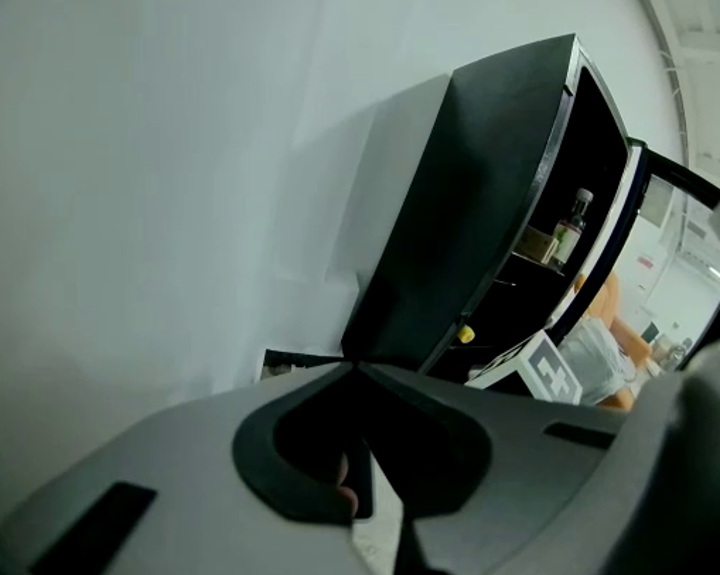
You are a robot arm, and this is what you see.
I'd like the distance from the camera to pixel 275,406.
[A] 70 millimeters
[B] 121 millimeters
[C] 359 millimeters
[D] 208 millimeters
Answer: A
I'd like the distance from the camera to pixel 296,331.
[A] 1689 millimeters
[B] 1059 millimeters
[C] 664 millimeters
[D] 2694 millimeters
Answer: C
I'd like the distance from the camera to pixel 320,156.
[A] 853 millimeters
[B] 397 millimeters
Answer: B
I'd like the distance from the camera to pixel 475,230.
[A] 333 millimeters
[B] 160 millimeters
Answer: A
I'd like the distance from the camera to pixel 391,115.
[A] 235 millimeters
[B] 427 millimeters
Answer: B
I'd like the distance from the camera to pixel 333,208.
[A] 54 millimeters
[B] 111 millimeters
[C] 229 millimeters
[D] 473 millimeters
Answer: D
